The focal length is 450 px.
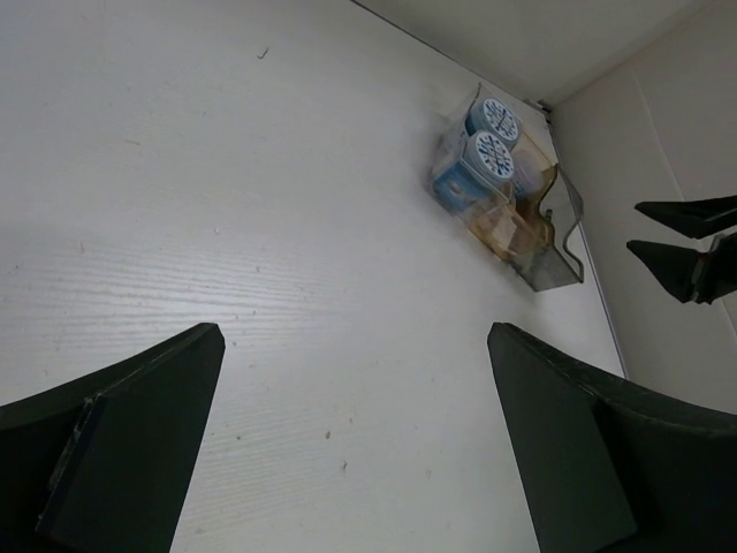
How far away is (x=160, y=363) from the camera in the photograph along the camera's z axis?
108 mm

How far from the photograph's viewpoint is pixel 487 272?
54.5cm

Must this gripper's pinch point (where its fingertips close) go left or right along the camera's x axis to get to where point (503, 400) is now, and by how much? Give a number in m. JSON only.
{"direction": "right", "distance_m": 0.047}

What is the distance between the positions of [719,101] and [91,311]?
86.0cm

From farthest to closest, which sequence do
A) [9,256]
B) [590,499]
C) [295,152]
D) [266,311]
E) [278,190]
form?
[295,152]
[278,190]
[266,311]
[9,256]
[590,499]

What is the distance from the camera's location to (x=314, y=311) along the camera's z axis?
0.365 metres

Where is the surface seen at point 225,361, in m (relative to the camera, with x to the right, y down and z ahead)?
(-0.100, 0.053, 0.305)

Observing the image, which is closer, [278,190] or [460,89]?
[278,190]

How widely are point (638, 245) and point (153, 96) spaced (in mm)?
492

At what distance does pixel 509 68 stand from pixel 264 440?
27.66 inches

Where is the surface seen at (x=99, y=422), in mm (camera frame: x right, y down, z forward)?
(-51, 26, 84)

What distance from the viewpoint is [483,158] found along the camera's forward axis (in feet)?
1.551

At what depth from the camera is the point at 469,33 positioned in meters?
0.649

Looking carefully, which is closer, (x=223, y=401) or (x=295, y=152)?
(x=223, y=401)

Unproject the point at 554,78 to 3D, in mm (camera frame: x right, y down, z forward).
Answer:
(324, -362, 793)

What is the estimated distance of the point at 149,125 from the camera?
0.323 m

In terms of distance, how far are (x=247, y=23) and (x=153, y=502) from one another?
1.424 ft

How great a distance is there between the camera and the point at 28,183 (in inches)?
10.32

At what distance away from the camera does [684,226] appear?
42.6 cm

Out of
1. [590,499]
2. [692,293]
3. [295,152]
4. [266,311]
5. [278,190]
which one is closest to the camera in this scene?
[590,499]

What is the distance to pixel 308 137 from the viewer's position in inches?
16.61

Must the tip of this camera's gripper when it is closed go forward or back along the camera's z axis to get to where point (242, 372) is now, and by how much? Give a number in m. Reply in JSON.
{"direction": "forward", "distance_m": 0.161}

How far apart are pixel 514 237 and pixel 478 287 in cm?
7.6

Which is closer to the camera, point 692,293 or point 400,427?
point 400,427

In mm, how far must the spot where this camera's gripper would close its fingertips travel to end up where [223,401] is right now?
184

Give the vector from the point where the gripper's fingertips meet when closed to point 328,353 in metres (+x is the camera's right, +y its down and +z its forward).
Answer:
(-0.029, 0.040, 0.212)

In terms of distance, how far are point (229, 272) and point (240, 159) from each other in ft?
0.327
